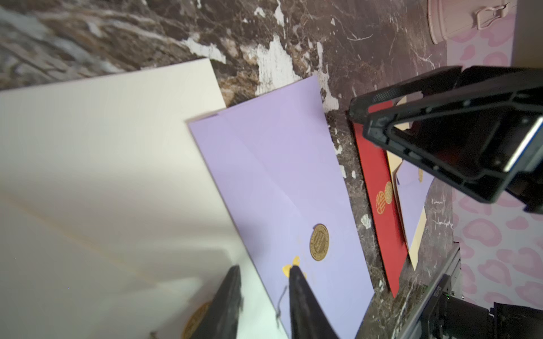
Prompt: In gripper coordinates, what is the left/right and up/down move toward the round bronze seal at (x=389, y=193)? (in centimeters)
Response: 15.5 centimeters to the right and 4.5 centimeters down.

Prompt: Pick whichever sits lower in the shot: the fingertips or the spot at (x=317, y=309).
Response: The spot at (x=317, y=309).

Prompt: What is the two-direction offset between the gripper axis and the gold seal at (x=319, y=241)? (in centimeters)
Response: 4.3 centimeters to the right and 2.9 centimeters down.

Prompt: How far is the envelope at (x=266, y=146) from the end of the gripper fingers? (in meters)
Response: 0.068 meters.

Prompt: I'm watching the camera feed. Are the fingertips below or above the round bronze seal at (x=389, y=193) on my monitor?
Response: Below.

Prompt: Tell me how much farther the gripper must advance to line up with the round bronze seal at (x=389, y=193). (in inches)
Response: 5.3 inches.

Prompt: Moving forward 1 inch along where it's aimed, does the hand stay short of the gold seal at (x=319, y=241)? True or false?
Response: True.

